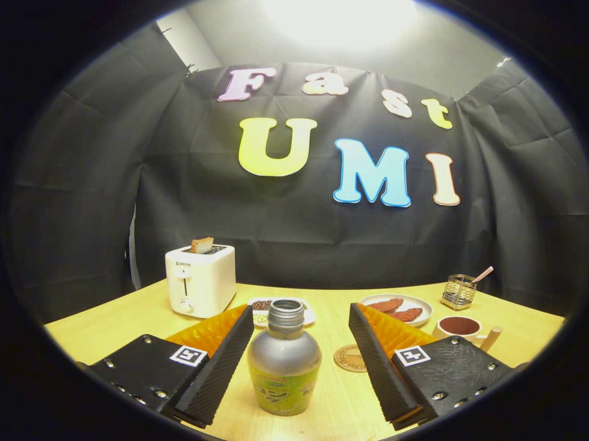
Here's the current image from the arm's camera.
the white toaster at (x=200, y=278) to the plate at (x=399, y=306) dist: 50 cm
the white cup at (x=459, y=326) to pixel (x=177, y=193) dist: 95 cm
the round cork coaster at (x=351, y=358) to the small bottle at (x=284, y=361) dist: 23 cm
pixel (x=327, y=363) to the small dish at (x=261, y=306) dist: 25 cm
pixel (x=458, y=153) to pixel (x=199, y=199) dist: 127 cm
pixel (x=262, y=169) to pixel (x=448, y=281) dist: 79 cm
